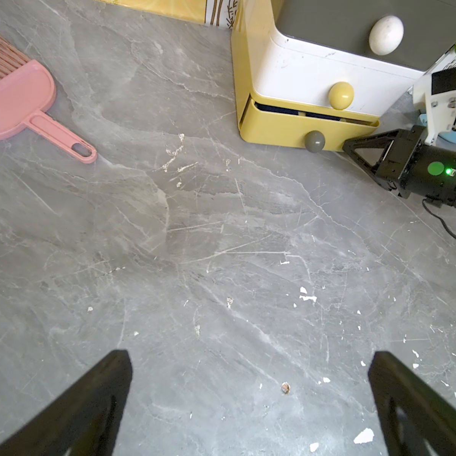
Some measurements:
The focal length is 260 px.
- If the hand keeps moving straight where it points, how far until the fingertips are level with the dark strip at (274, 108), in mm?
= 306
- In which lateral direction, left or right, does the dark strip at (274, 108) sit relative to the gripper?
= right
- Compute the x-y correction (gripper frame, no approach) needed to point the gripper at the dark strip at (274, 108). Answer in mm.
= right 38; up 59
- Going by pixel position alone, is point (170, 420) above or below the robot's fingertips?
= below
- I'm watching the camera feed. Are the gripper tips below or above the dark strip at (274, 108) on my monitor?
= below
